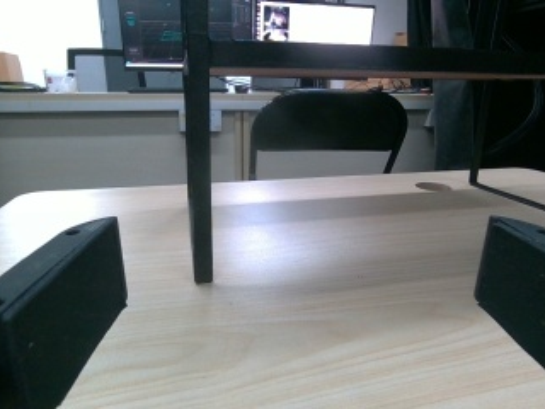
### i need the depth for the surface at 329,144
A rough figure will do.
108 cm.

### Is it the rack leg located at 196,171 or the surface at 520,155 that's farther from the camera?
The surface at 520,155.

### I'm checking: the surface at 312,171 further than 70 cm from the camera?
Yep.

